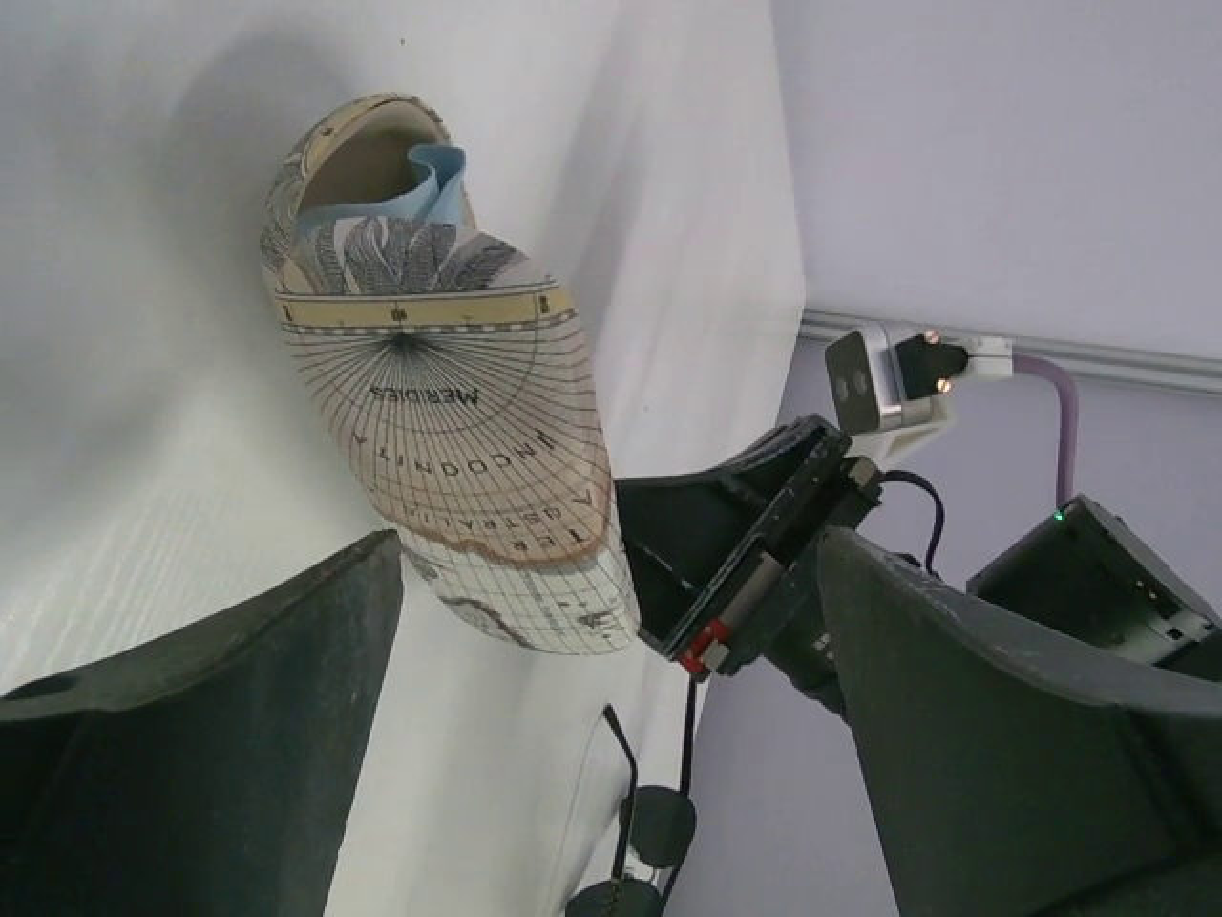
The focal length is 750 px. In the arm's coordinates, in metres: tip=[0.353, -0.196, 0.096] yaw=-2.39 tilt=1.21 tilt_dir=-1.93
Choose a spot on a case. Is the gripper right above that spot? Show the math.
Case: at (459, 442)
Where the gripper would land: (272, 477)
Gap right in the picture ≈ 0.003 m
Gap up in the picture ≈ 0.016 m
Picture right, in the arm's axes = (cos(yaw), sin(yaw)) = (cos(-2.39), sin(-2.39)) = (-0.731, -0.683)
Picture up, in the arm's axes = (-sin(yaw), cos(yaw)) = (0.683, -0.731)
Move = gap right * picture right + gap up * picture up = 0.003 * (-0.731, -0.683) + 0.016 * (0.683, -0.731) = (0.009, -0.014) m
Target = tip + move = (0.353, -0.196) + (0.009, -0.014) = (0.362, -0.210) m
Length of the move = sqrt(0.009^2 + (-0.014)^2) = 0.017 m
Lined up (within 0.02 m)? 0.017 < 0.02, so yes
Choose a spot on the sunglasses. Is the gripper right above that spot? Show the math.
Sunglasses: at (659, 831)
Where the gripper would land: (272, 477)
Gap right in the picture ≈ 0.210 m
Gap up in the picture ≈ -0.364 m
Picture right, in the arm's axes = (cos(yaw), sin(yaw)) = (cos(-2.39), sin(-2.39)) = (-0.731, -0.683)
Picture up, in the arm's axes = (-sin(yaw), cos(yaw)) = (0.683, -0.731)
Move = gap right * picture right + gap up * picture up = 0.210 * (-0.731, -0.683) + (-0.364) * (0.683, -0.731) = (-0.402, 0.123) m
Target = tip + move = (0.353, -0.196) + (-0.402, 0.123) = (-0.049, -0.073) m
Length of the move = sqrt((-0.402)^2 + 0.123^2) = 0.420 m
Lined up (within 0.02 m)? 0.420 >= 0.02, so no
